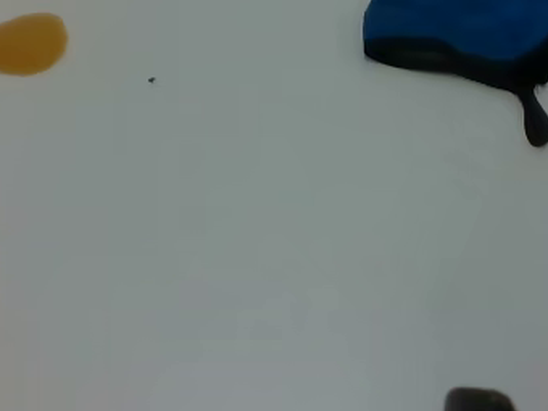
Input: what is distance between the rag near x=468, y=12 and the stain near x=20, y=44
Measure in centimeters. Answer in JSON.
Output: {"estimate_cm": 28.1}
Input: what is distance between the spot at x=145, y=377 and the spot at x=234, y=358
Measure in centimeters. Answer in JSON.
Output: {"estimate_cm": 4.6}
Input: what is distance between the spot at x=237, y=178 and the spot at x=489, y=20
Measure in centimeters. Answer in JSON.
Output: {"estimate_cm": 18.1}
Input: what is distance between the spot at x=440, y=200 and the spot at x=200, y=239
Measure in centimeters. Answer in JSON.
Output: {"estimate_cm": 13.5}
